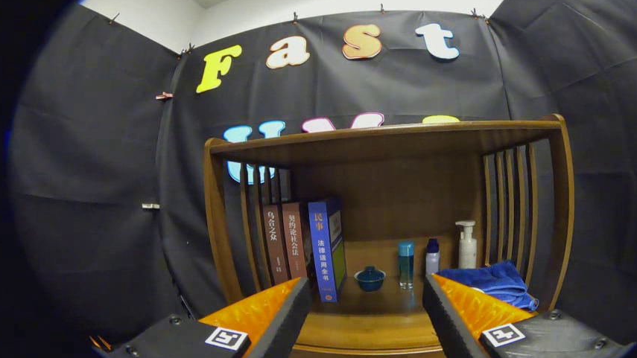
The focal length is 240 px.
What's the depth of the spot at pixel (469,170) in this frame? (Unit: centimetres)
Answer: The camera is 61.4 centimetres from the spot at pixel (469,170).
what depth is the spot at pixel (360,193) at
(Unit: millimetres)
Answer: Its depth is about 708 millimetres.
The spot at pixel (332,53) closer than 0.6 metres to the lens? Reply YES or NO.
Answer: NO.
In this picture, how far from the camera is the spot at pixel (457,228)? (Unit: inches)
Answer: 24.3 inches, roughly.
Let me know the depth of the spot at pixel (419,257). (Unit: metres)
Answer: The camera is 0.647 metres from the spot at pixel (419,257).
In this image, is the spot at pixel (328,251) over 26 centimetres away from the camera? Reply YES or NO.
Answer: YES.
